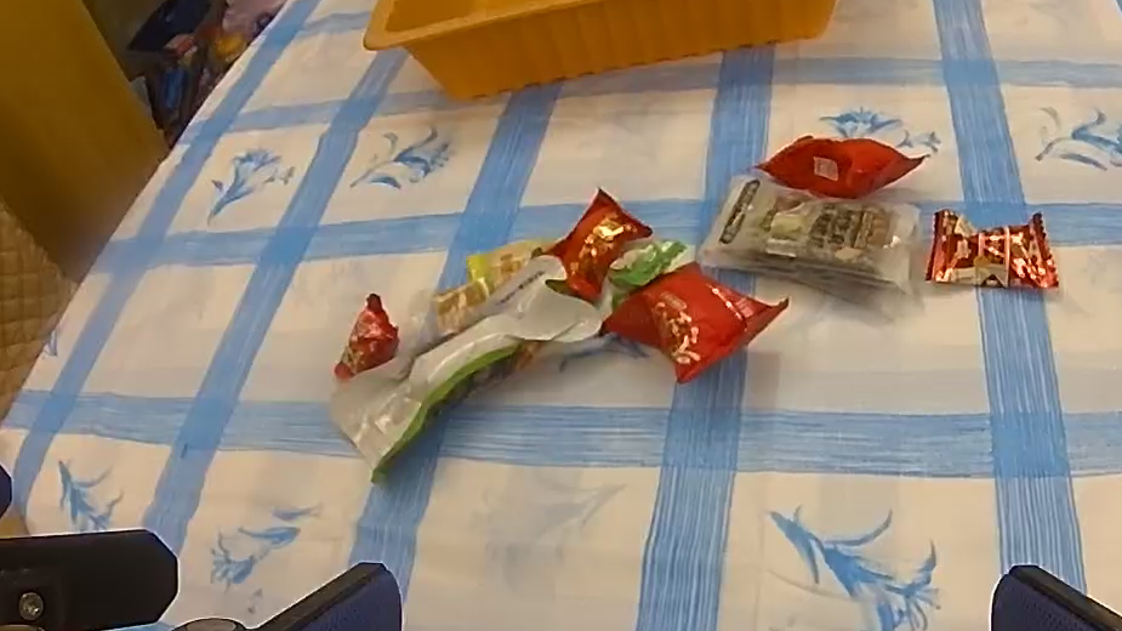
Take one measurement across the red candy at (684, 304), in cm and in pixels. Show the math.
Physical span ≈ 4.2 cm
Endpoints: (658, 278), (732, 352)
Span in the image = √((732 − 658)² + (352 − 278)²) = 105 px
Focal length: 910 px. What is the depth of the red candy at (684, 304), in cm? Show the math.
Depth = focal length × physical span ÷ span in the image = 910 × 4.2 ÷ 105 = 36.4 cm
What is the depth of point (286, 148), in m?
0.51
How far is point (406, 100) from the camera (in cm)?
51.2
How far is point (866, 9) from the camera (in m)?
0.50
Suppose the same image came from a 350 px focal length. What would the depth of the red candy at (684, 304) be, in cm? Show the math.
Depth = focal length × physical span ÷ span in the image = 350 × 4.2 ÷ 105 = 14.0 cm
